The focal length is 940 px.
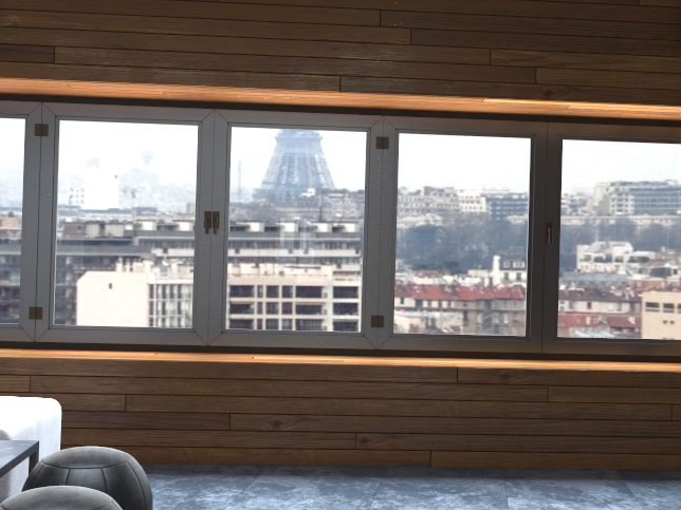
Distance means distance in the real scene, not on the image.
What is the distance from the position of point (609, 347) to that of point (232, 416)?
2.23 m

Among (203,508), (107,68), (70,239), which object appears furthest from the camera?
(70,239)

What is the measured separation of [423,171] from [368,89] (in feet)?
2.32

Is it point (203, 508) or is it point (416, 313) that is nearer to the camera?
point (203, 508)

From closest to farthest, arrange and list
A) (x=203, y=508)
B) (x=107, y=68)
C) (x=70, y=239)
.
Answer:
(x=203, y=508) < (x=107, y=68) < (x=70, y=239)

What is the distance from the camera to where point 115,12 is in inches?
191

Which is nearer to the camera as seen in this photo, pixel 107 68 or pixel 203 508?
pixel 203 508

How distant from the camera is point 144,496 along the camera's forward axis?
2.86m

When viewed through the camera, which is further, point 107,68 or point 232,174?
point 232,174

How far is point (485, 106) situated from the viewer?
5185 millimetres

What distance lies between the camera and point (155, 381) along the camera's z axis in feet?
15.9

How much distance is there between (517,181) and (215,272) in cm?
182

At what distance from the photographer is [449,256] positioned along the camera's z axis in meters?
5.42

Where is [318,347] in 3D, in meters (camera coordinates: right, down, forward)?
(-0.12, 0.53, 5.35)

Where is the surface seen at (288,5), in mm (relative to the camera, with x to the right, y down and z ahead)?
(-273, -1305, 4908)

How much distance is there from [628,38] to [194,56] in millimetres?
2311

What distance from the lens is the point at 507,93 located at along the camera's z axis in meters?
4.96

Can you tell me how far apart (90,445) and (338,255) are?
170 cm

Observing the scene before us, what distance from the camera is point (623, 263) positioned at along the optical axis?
5473 millimetres

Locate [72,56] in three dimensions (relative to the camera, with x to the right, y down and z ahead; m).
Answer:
(-1.38, -1.02, 4.84)

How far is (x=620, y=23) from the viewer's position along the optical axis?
500 centimetres

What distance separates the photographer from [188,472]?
4.66 metres

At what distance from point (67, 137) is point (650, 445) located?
143 inches
